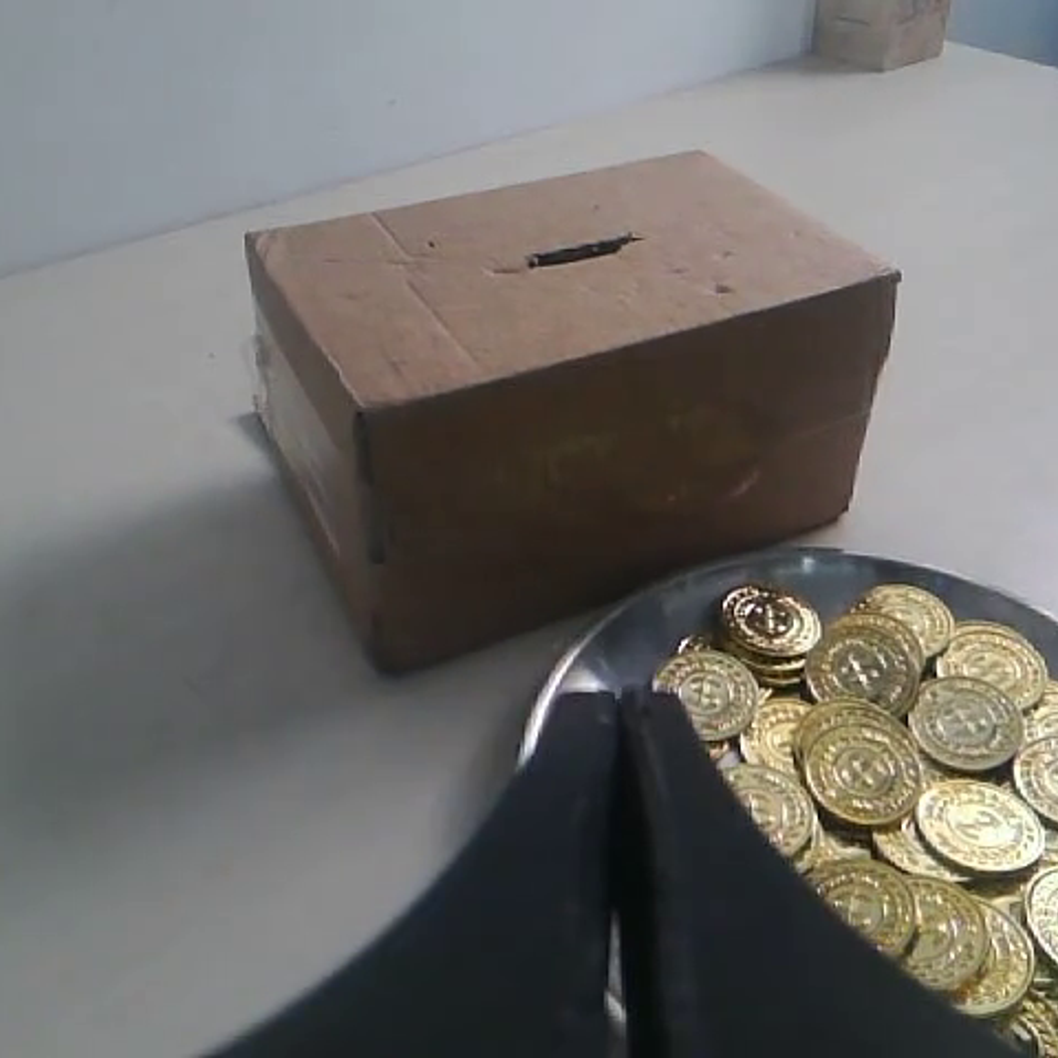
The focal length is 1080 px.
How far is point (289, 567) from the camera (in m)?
0.407
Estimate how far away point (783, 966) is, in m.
0.068
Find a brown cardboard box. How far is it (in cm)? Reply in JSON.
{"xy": [545, 395], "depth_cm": 32.6}
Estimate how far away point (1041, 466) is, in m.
0.463
